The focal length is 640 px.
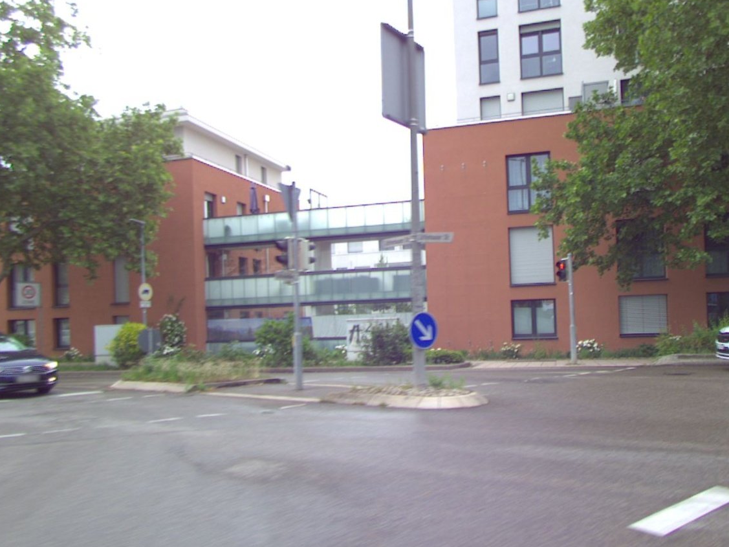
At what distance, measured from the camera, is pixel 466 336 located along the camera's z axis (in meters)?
26.3

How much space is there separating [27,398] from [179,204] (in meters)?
17.9

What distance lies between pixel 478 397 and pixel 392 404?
135 centimetres

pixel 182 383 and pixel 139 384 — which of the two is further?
pixel 139 384

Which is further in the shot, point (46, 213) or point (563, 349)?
point (46, 213)

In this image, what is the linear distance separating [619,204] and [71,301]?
1022 inches

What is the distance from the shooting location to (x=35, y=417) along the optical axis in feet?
34.6

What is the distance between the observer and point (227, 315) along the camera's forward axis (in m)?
32.7

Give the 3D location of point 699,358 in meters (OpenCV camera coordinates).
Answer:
(8.95, 2.19, 16.86)

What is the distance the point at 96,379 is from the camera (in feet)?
62.2

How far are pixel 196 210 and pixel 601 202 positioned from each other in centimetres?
1859

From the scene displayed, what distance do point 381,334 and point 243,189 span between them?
18.3 m

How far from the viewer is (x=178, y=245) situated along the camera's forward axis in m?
30.6

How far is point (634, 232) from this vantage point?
21.8 m

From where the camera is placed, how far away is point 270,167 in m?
41.4

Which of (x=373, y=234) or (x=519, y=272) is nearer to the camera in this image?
(x=519, y=272)

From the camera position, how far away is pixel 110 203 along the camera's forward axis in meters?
23.4

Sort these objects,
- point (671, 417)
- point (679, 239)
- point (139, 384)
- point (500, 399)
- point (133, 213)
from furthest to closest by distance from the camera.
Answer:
point (133, 213), point (679, 239), point (139, 384), point (500, 399), point (671, 417)

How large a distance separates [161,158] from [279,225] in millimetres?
5929

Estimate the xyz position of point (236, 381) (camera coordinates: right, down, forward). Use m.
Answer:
(-2.86, 2.33, 14.31)

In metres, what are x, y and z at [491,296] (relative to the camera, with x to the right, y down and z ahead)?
(5.17, 0.93, 26.04)

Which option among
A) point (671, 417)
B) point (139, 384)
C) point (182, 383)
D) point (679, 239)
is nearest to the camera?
point (671, 417)

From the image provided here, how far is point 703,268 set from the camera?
23.7 meters
